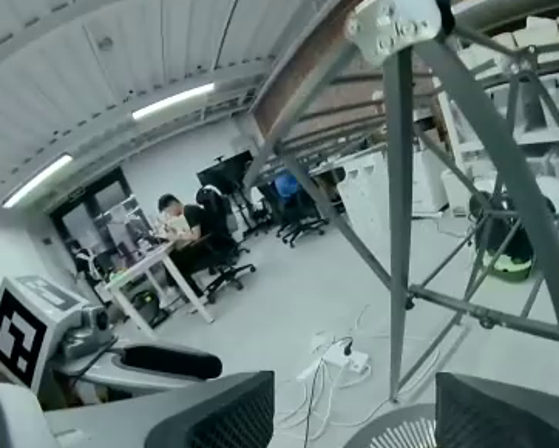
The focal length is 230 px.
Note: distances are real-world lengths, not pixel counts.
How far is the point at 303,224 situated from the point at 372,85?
1.91 metres

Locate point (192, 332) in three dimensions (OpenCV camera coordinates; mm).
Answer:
(-839, 953, 2028)

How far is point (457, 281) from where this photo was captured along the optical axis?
3.045 feet

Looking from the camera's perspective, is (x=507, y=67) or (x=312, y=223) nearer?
(x=507, y=67)

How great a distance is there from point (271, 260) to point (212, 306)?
2.906ft

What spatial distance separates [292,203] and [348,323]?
2025 millimetres

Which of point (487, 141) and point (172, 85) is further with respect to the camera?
point (172, 85)

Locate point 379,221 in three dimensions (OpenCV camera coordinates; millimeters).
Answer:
(880, -38, 1962)

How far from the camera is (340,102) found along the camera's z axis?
289.9cm

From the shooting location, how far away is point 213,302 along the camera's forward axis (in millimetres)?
2499

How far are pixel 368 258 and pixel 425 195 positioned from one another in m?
1.81

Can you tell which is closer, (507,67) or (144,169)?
(507,67)

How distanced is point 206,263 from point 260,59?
347.7 cm

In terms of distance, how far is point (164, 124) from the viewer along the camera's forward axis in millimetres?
4488

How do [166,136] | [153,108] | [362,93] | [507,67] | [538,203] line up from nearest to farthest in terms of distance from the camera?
1. [538,203]
2. [507,67]
3. [362,93]
4. [153,108]
5. [166,136]

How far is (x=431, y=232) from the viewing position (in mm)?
1547

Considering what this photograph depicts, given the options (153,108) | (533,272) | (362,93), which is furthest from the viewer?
(153,108)

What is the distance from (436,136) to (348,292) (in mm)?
1602

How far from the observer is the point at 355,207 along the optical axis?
7.089 ft

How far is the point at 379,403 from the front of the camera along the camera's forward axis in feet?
1.98

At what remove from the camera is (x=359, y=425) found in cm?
56.9

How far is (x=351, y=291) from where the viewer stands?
1.38 m

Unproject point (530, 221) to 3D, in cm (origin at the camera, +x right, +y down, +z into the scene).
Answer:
(17.5, -1.0, 10.6)
